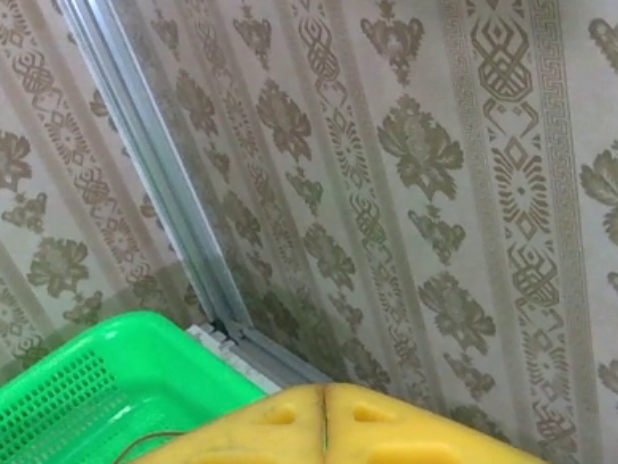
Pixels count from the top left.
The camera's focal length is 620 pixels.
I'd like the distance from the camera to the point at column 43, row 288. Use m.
Its depth is about 0.682 m.
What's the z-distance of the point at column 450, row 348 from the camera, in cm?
48.2 cm or so.
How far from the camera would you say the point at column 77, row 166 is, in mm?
Looks like 667 mm.
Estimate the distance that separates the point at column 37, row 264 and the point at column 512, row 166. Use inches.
Estimated: 20.8 in.
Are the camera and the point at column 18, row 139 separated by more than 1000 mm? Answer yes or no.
no
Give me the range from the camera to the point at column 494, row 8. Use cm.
Estimated at 28.2 cm.
